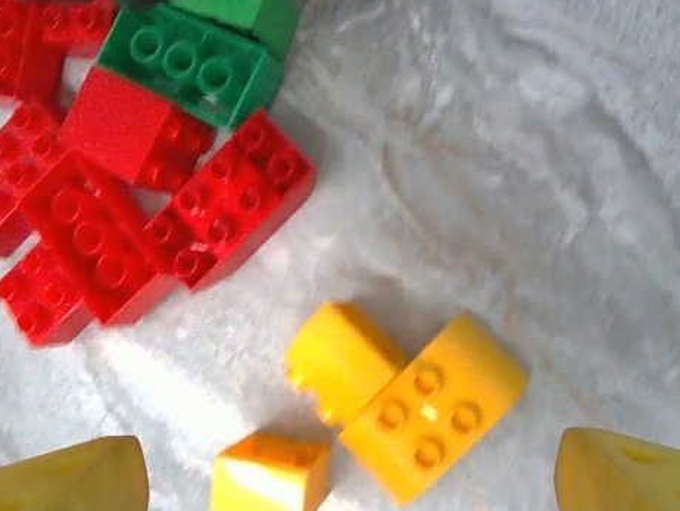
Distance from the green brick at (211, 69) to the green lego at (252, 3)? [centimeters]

about 2.9 cm

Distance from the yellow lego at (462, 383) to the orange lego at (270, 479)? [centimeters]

about 6.8 cm

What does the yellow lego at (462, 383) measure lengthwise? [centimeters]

about 5.9 cm

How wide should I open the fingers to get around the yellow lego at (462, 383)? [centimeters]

about 3.1 cm

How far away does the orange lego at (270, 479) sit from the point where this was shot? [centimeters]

about 18.1 cm

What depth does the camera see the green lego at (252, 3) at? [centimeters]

about 19.7 cm

